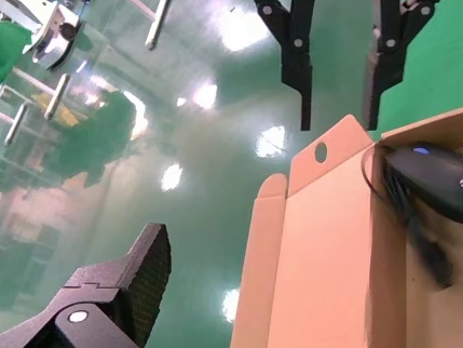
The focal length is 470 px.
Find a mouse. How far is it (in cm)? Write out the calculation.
Location: (447, 179)
Edges: (426, 205), (460, 153)
Size in pixels = sqrt((460 - 426)**2 + (205 - 153)**2) = 62 px
Actual size ~ 5.4 cm
Depth = focal length * actual size / size in pixels = 470 * 5.4 / 62 = 40.9 cm
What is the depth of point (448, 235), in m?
0.431
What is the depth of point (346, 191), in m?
0.487
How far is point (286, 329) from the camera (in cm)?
50.0
